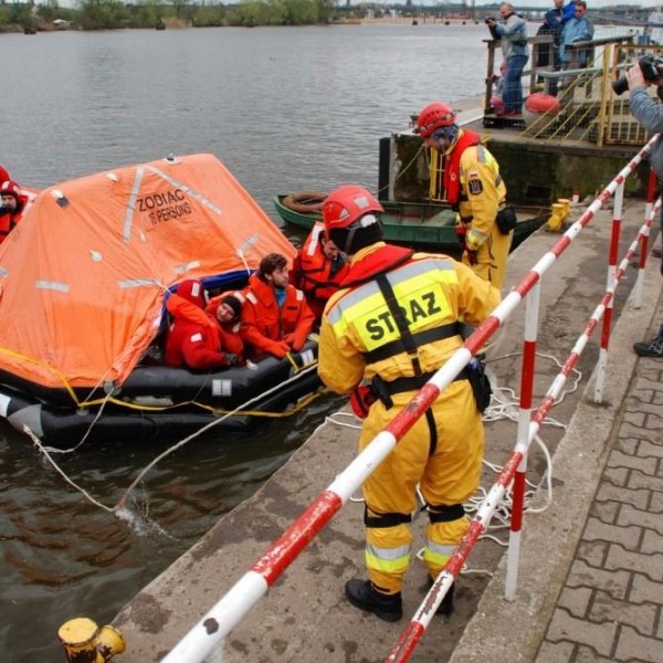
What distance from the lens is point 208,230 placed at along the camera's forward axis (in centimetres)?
821

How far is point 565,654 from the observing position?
2.73 meters

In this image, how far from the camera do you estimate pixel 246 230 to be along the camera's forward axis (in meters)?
8.57

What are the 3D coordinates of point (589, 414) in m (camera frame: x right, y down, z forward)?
(1.45, 0.47, 4.22)

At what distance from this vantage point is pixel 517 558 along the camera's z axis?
292cm

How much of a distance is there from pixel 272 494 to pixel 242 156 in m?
17.8

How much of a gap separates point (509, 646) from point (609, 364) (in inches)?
99.7

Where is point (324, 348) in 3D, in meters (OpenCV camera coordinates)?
(-0.03, 0.07, 3.06)

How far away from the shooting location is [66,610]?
15.9ft

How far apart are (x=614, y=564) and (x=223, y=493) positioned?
11.7ft

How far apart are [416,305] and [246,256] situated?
566 centimetres

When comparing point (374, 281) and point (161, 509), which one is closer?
point (374, 281)

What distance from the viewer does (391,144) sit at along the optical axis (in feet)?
43.1

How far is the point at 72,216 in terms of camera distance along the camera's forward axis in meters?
7.23

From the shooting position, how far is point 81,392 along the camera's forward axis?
21.1 ft

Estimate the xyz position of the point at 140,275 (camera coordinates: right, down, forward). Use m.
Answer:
(-1.84, -0.54, 7.24)

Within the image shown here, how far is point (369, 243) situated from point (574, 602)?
164 centimetres

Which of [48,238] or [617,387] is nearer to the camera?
[617,387]

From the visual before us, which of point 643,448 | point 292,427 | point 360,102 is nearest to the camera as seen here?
point 643,448

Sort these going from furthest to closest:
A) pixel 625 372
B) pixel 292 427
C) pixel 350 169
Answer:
pixel 350 169, pixel 292 427, pixel 625 372

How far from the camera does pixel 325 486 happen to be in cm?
430

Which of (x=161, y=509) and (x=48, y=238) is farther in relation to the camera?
(x=48, y=238)

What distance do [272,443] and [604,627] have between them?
4203 mm
